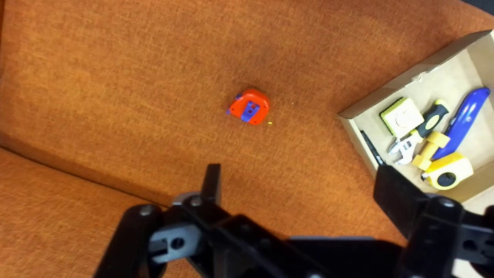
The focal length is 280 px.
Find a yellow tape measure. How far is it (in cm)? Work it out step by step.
Position in the image: (453, 166)
Edge pixels: (439, 159), (456, 185)
Apparent size = √((456 − 439)² + (185 − 159)²) = 31 px
Physical size ≈ 5.4 cm
Depth = focal length × physical size ÷ apparent size = 280 × 5.4 ÷ 31 = 48.8 cm
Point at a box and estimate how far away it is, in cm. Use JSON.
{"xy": [405, 79], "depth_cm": 45.3}
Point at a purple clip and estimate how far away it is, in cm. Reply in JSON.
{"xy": [250, 111], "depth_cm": 46.3}
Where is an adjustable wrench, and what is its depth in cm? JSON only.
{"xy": [418, 133], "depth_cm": 49.6}
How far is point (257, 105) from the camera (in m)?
0.454
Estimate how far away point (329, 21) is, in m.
0.465
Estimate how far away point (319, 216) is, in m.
0.543
